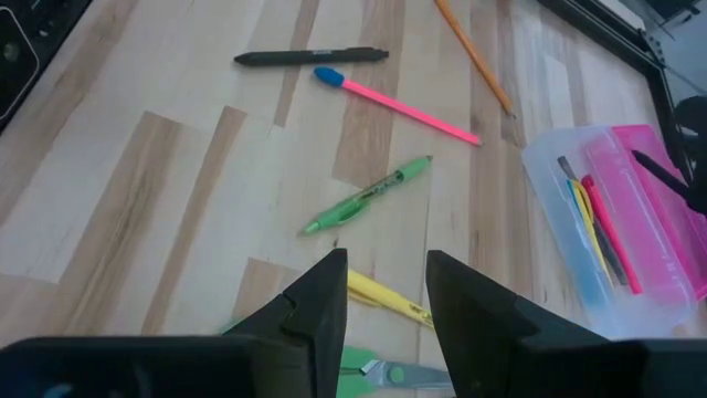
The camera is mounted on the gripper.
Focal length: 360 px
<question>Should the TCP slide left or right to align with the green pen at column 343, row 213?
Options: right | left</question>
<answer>left</answer>
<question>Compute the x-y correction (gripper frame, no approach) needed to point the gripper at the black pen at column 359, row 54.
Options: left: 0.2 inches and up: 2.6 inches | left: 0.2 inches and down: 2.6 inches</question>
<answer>left: 0.2 inches and up: 2.6 inches</answer>
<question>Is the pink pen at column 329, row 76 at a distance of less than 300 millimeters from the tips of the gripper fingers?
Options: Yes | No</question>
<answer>Yes</answer>
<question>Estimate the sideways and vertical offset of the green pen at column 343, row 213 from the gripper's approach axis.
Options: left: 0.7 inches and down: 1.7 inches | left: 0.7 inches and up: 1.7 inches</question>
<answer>left: 0.7 inches and down: 1.7 inches</answer>
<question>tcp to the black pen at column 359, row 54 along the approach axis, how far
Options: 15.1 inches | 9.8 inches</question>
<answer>9.8 inches</answer>
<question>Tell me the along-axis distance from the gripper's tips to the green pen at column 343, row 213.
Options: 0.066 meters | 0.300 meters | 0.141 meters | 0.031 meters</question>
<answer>0.141 meters</answer>
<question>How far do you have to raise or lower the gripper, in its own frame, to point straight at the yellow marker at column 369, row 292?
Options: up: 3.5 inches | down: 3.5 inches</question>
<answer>down: 3.5 inches</answer>
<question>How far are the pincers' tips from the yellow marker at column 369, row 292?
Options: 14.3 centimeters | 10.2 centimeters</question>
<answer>14.3 centimeters</answer>
